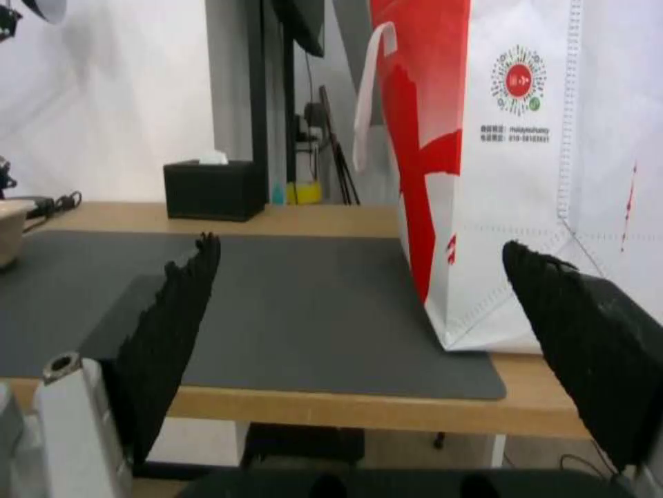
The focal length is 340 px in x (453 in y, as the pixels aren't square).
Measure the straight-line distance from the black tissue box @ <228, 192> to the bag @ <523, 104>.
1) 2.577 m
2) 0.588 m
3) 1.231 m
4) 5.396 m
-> 2
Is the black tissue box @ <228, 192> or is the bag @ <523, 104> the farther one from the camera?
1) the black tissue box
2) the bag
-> 1
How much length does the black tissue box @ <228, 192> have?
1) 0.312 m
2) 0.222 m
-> 2
